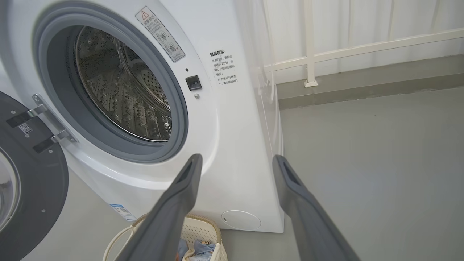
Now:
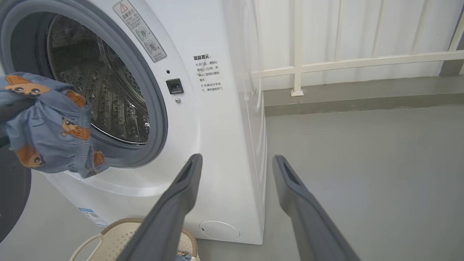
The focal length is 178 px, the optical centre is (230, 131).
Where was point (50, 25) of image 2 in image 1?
[77, 38]
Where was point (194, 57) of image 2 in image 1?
[210, 53]
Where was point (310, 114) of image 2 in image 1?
[325, 104]
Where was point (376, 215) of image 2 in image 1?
[400, 202]
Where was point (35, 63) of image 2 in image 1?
[67, 74]
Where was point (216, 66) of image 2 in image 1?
[231, 60]
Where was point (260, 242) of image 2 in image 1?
[281, 230]
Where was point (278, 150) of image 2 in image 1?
[294, 142]
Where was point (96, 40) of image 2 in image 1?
[115, 48]
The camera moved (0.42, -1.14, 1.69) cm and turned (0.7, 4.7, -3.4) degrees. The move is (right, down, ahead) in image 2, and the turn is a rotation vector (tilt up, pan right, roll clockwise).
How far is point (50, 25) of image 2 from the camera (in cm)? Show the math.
In image 1: (77, 38)
Lens distortion: too large to triangulate
Estimated depth ~ 30.3 cm
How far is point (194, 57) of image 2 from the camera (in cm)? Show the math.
In image 1: (210, 53)
Lens distortion: small
Corrected for the turn = (210, 53) rotated by (-0.7, -4.7, 3.4) degrees = (200, 53)
Parallax in x = 200 - 194 = 6 px, too small to triangulate
Estimated depth ~ 21.0 cm
